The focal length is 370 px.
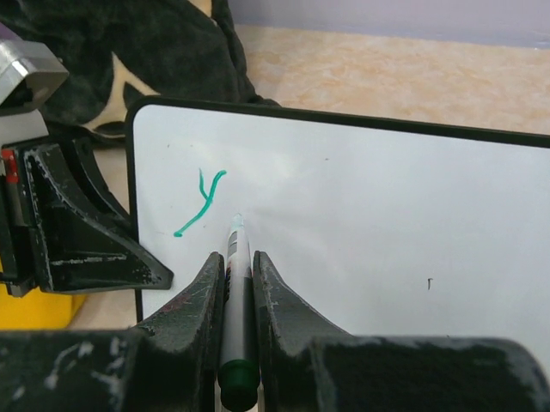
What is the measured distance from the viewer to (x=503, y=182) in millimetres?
198

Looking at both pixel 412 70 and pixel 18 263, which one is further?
pixel 412 70

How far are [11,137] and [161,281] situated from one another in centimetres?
13.1

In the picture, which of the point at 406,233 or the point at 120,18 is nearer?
the point at 406,233

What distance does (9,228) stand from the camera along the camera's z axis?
0.22 meters

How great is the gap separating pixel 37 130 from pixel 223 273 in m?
0.20

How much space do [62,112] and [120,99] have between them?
2.73 inches

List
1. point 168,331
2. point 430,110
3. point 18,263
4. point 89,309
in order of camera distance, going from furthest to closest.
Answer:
point 430,110 > point 89,309 > point 18,263 > point 168,331

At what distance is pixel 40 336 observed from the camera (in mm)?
33

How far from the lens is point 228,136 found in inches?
8.61

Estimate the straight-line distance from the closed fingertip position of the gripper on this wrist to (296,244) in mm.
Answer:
89

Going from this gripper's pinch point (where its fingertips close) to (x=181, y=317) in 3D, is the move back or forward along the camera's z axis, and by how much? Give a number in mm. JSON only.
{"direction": "back", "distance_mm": 66}

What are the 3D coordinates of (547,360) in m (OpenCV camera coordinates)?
(0.161, 0.092, 0.227)

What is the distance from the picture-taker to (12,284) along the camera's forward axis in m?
0.22

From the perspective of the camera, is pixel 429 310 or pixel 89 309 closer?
pixel 429 310

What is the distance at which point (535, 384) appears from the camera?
1.34 inches

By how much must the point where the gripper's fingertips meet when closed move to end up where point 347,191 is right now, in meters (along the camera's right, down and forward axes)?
(0.054, -0.030, 0.067)

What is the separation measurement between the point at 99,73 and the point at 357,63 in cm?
34.3

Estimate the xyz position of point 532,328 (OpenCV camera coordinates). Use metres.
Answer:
(0.149, 0.071, 0.222)

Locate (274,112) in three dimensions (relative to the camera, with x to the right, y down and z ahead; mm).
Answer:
(-1, -52, 207)

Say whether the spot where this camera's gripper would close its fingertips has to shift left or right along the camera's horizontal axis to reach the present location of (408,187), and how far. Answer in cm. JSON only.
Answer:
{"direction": "right", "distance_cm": 8.6}

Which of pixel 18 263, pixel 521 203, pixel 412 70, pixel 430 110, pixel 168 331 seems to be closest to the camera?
pixel 168 331

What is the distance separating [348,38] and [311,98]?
14.6 centimetres

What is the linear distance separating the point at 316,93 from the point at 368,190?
0.32 m

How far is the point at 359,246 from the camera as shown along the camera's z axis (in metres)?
0.23

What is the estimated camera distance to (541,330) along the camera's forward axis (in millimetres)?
221

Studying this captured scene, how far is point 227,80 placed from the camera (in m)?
0.43
